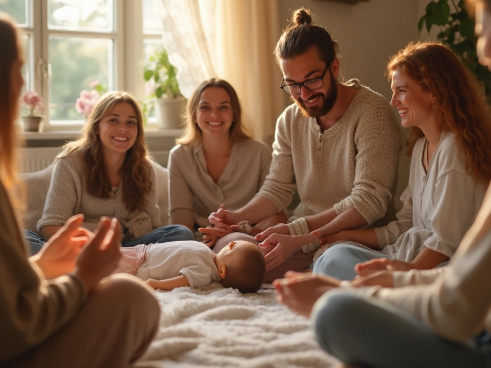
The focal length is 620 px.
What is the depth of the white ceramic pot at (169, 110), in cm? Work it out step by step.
Edge pixels: (171, 98), (171, 129)
Real size ~ 18.0 cm
Apparent size = 129 - 98 = 31 px
Distance = focal length * real size / apparent size = 620 * 18.0 / 31 = 360.0 cm
